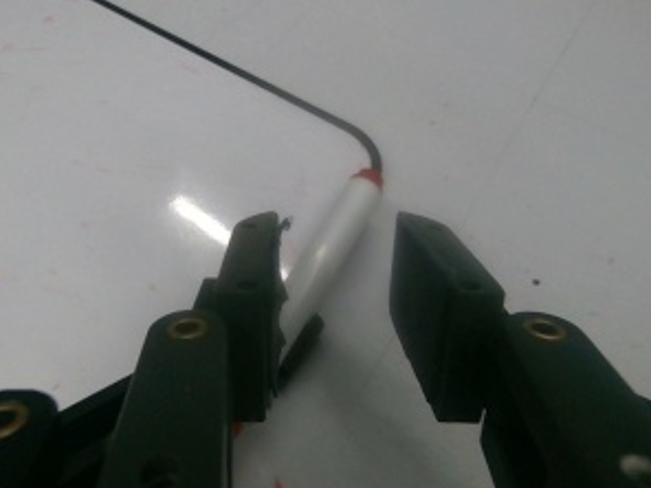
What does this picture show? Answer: A dark two-fingered gripper is open above a white surface, around a white cylindrical object with a red end and a thin dark rod beyond it.
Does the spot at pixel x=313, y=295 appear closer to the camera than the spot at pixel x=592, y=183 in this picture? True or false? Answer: true
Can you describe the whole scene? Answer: Two dark gripper fingers reach in from the bottom over a shiny white surface with a few small marks. Near them lies a white cylinder with a red end, and a thin, dark bent rod runs from that end toward the upper left. A bright reflection shows on the surface to the left of the cylinder.
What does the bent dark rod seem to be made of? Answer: It seems to be made of metal.
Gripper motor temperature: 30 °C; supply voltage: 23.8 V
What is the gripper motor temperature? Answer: 30 °C
